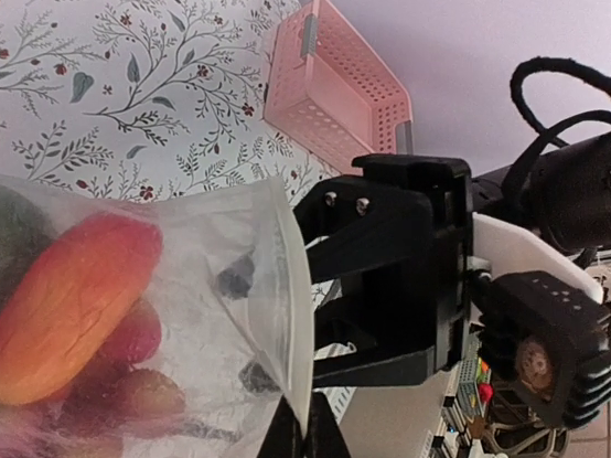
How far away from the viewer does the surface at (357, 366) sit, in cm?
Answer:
Around 14.3 centimetres.
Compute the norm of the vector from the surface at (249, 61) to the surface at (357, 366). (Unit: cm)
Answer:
Looks like 42.3 centimetres.
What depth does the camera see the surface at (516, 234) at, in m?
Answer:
Maybe 0.130 metres.
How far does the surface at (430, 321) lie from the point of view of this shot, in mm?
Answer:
I'd say 149 millimetres.
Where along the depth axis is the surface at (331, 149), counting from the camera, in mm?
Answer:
The surface at (331, 149) sits about 506 millimetres away.
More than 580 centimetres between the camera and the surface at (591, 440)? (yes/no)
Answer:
no
